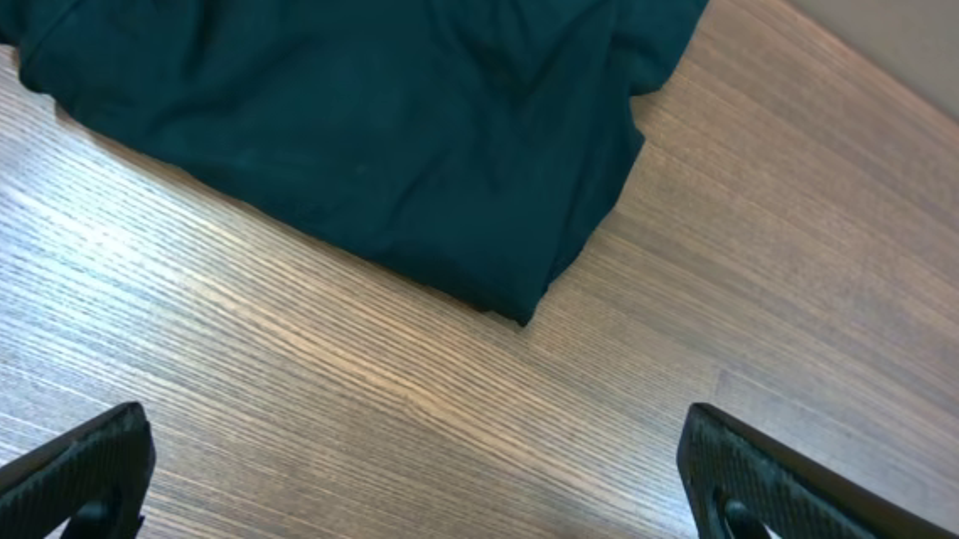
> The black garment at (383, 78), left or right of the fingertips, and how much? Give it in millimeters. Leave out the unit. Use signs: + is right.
-16
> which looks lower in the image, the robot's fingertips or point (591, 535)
point (591, 535)
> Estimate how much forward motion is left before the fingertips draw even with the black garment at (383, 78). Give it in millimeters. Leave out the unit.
185
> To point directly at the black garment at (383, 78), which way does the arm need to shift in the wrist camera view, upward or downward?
up
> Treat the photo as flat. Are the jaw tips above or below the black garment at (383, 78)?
below
